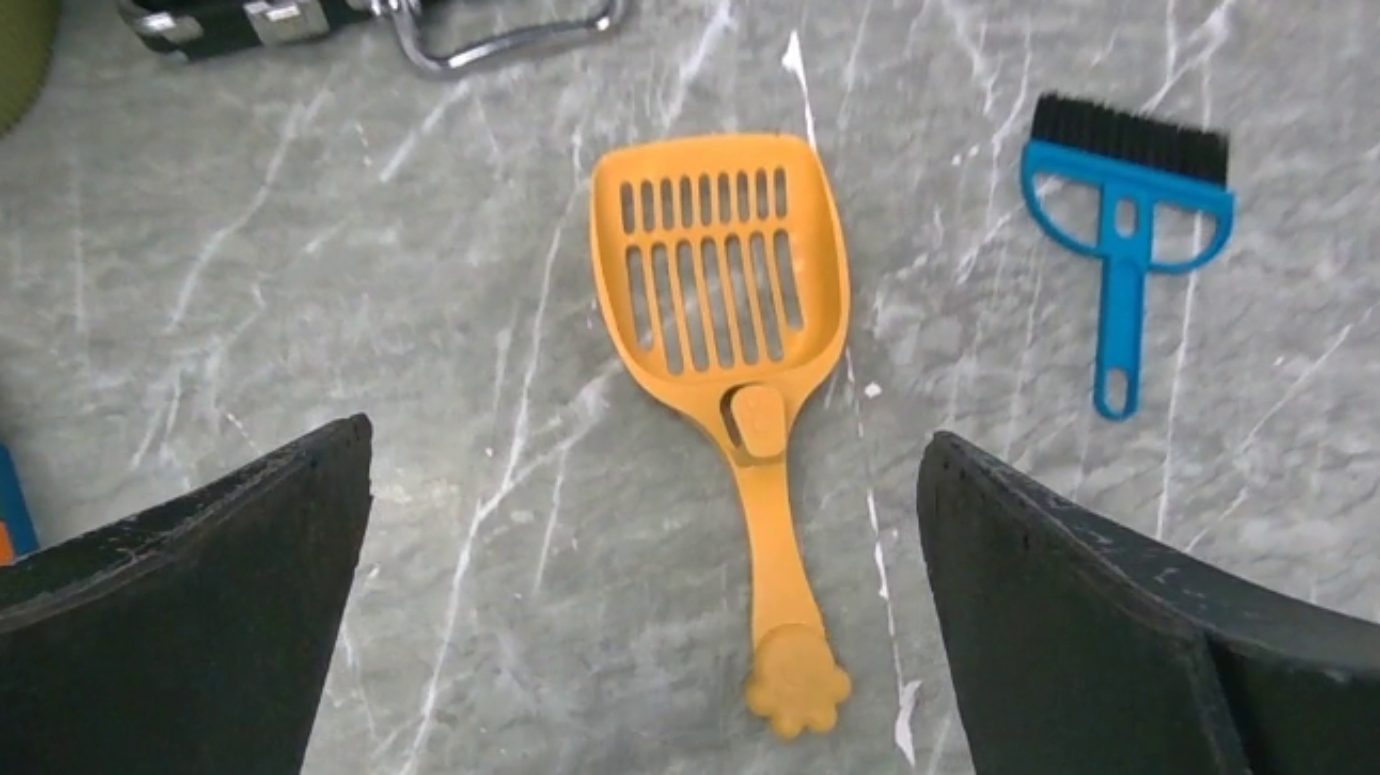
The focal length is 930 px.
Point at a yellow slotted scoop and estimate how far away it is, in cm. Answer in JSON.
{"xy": [720, 265], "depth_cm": 39.9}
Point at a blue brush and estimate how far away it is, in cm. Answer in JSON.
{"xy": [1154, 161], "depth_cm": 44.6}
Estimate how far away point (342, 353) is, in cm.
37.5
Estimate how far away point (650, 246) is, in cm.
39.5
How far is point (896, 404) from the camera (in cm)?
40.2
